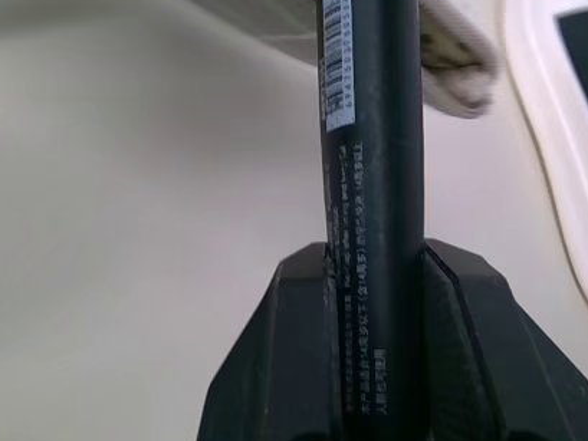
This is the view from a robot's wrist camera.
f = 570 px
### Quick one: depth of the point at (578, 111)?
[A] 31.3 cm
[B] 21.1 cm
A

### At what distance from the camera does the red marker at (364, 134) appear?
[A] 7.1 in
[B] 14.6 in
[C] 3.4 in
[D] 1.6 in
C

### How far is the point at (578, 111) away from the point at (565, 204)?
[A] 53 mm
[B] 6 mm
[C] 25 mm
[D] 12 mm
A

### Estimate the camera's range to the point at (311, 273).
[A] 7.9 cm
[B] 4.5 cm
A

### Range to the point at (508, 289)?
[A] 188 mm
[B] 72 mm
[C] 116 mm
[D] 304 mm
B

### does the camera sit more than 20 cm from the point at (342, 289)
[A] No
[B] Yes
A

